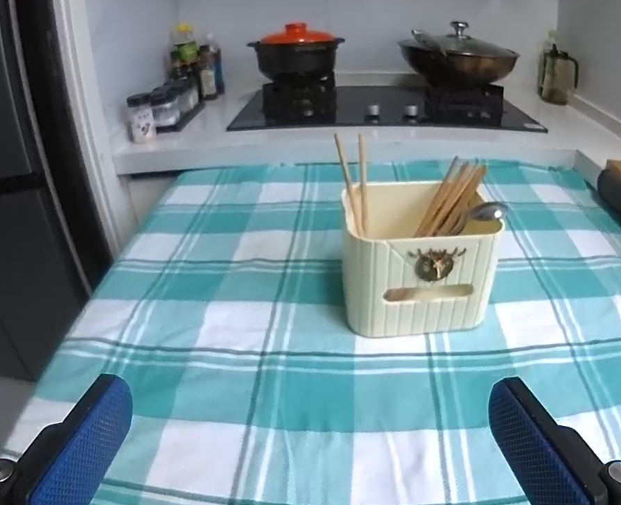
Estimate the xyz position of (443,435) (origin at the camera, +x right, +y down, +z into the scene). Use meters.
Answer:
(0.119, 0.163, 0.344)

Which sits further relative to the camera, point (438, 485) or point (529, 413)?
point (438, 485)

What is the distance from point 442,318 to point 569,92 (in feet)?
3.608

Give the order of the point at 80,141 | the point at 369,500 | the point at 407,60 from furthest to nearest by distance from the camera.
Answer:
1. the point at 407,60
2. the point at 80,141
3. the point at 369,500

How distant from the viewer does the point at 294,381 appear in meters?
0.409

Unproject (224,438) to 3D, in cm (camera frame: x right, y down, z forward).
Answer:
(-7.7, 16.7, 35.5)

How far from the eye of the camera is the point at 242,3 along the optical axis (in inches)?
46.26

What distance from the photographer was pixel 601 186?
677mm

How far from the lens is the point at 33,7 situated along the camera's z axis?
61.3cm

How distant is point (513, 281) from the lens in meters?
0.519

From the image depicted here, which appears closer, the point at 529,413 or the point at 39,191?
the point at 529,413

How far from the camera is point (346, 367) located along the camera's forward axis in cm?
42.3

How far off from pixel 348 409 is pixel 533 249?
15.19 inches

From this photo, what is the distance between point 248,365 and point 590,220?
2.054 feet

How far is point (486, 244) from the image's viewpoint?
1.287 feet

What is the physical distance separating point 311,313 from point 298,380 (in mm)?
102

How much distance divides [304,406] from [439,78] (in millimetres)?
882

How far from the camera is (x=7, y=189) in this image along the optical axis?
2.823 ft

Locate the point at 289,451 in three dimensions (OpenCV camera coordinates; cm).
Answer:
(-1.8, 17.2, 34.3)

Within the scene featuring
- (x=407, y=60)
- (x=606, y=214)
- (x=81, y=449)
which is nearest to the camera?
(x=81, y=449)

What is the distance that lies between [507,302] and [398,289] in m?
0.170

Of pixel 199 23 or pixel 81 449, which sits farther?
pixel 199 23

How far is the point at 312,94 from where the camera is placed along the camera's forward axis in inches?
40.95
